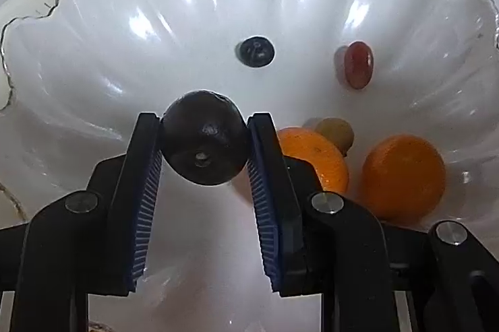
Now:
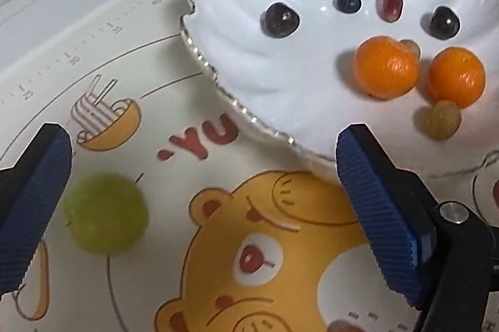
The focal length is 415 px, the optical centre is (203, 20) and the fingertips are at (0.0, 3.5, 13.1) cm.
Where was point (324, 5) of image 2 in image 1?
[223, 55]
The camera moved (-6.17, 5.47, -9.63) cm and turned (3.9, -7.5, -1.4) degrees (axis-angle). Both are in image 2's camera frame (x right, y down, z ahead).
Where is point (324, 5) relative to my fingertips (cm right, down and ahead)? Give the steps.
Same point in image 1: (223, 55)
Lens distortion: small
Without the rotation = (223, 55) rotated by (-3.9, 7.5, 1.4) degrees = (277, 86)
Shift in y = 86 - 5 = 81 px
Pixels from centre = 86 - 20 = 66 px
Depth = (focal length * move down - pixels from centre * move ahead) / shift = (415 * 5.47 - 66 * (-9.63)) / 81 = (2270.05 - (-635.58)) / 81 = 2905.63 / 81 = 35.9 cm
Right of the camera ~ 10.7 cm
Down from the camera ~ -1.3 cm
From the fingertips = (right, down, depth) - fingertips = (10.7, -1.3, 35.9) - (0.0, 3.5, 13.1) = (10.7, -4.8, 22.8) cm
Between the fingers? no
